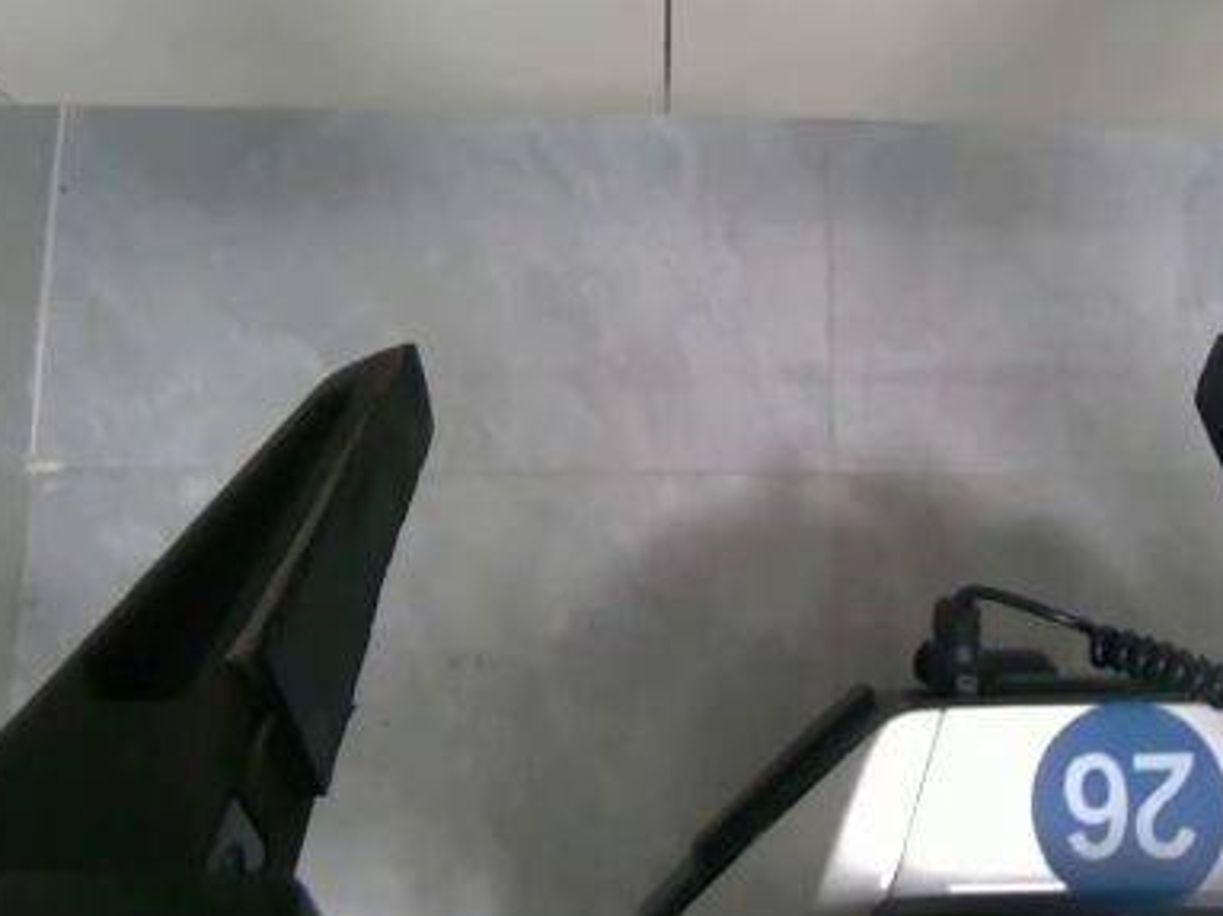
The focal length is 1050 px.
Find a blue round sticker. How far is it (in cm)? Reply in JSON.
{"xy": [1125, 789], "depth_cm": 50.0}
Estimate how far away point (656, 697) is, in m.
0.732
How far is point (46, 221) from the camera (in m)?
0.714
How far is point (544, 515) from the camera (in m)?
0.737
